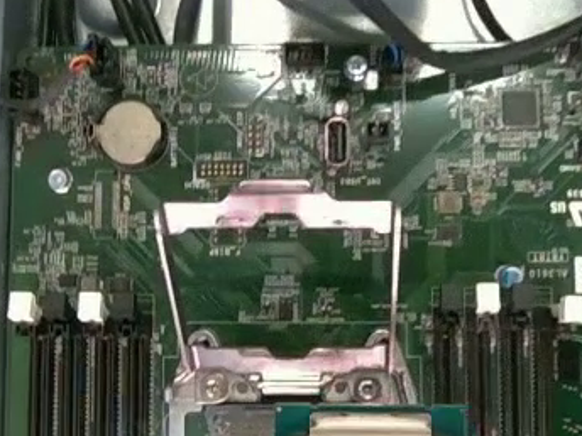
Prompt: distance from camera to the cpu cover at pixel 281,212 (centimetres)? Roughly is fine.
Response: approx. 21 centimetres

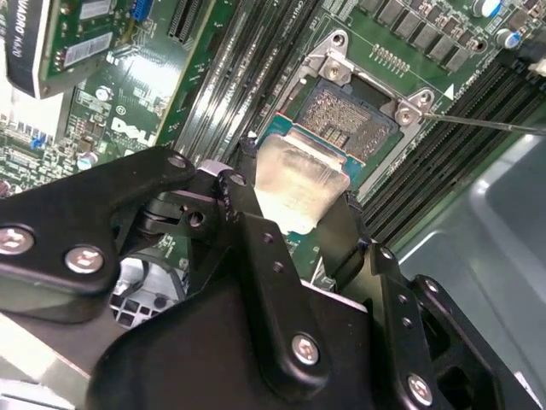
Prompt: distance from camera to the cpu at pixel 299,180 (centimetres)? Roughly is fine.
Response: approx. 14 centimetres

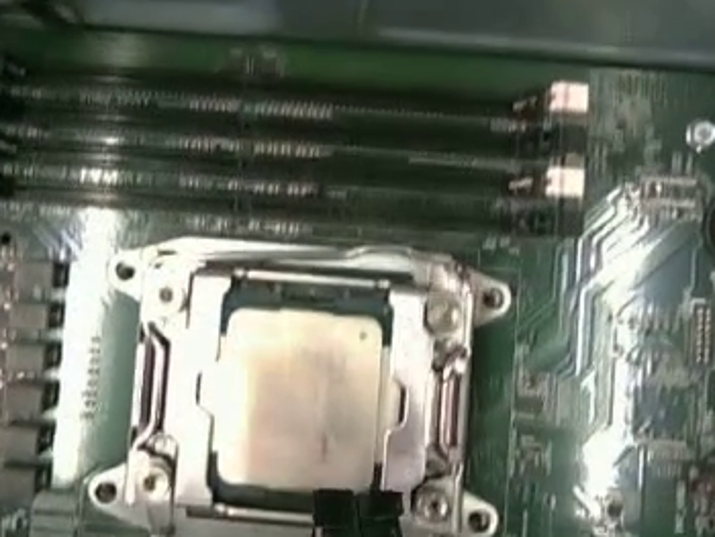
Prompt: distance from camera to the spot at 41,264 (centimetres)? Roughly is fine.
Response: approx. 20 centimetres

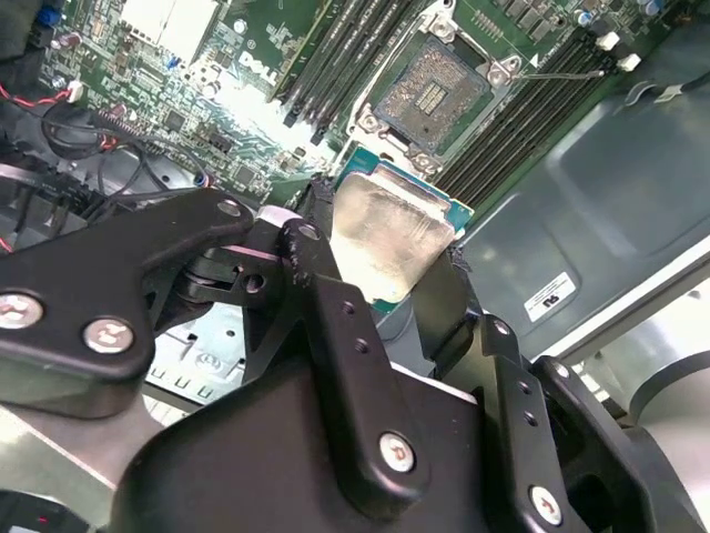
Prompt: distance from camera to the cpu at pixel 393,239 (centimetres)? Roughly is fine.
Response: approx. 14 centimetres

